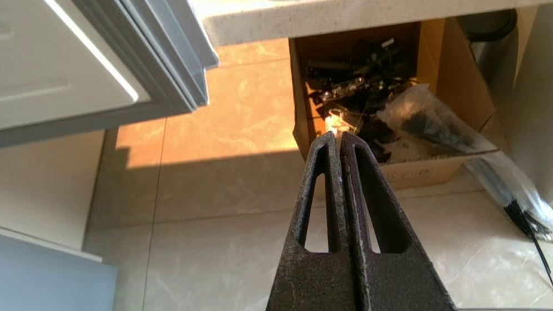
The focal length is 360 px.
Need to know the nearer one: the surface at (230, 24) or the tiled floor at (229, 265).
Should be the surface at (230, 24).
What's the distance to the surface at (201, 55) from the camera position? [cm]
35.2 centimeters or so.
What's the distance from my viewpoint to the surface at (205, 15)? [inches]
Roughly 13.3 inches from the viewpoint.
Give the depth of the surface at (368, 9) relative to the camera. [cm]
32.2 centimeters or so.
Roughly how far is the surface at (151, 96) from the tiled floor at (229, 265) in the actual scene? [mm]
About 874 millimeters apart.
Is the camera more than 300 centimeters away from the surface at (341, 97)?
No.
